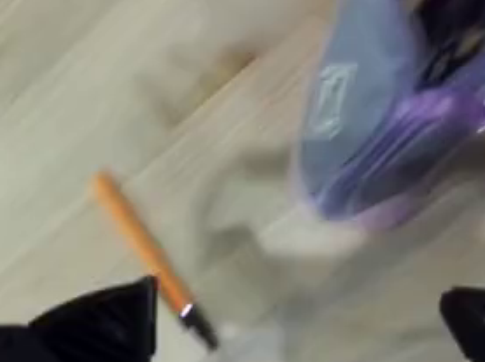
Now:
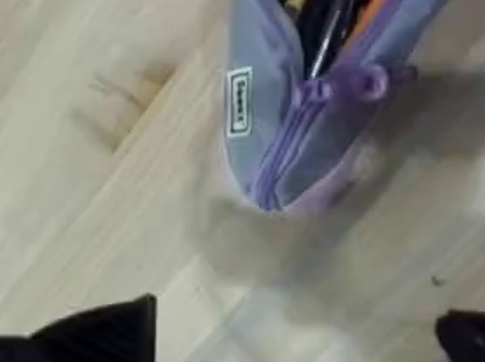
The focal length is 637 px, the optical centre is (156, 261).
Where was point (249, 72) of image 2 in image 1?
[351, 71]
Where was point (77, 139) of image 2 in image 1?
[139, 106]
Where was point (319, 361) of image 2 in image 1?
out of view
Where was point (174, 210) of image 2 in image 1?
[224, 201]
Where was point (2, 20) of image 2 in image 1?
out of view
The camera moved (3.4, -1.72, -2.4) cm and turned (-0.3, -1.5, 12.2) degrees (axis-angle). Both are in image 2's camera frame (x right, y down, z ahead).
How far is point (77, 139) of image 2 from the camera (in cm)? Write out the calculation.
Match in image 1: (139, 106)
Lens distortion: small
Corrected for the turn = (139, 106) rotated by (0.3, 1.5, -12.2) degrees = (123, 108)
Disparity in x = 123 − 77 = 46 px
Pixels from centre = 123 − 156 = -33 px
Depth = (focal length × move right − pixels from centre × move ahead) ÷ disparity = (637 × 3.4 − (-33) × (-2.4)) ÷ 46 = (2165.8 − 79.2) ÷ 46 = 2086.6 ÷ 46 = 45.4 cm
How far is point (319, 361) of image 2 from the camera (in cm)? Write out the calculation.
Match in image 1: out of view, so can't triangulate
Estimated depth ≈ 44.5 cm
